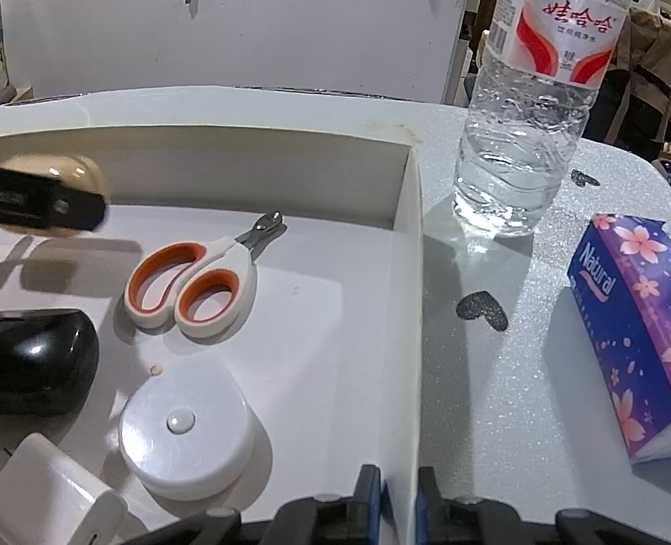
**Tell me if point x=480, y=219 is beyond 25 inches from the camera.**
No

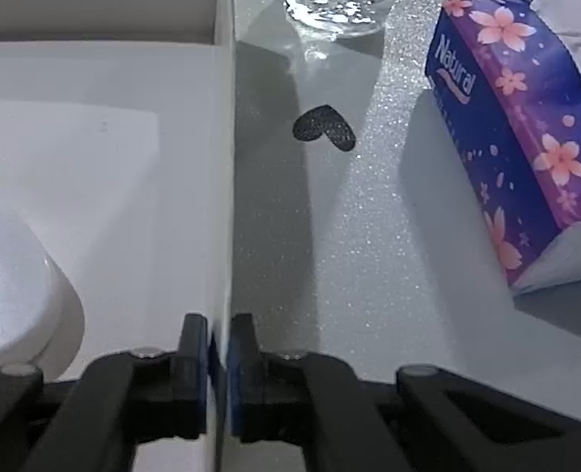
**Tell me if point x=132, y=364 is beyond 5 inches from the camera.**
No

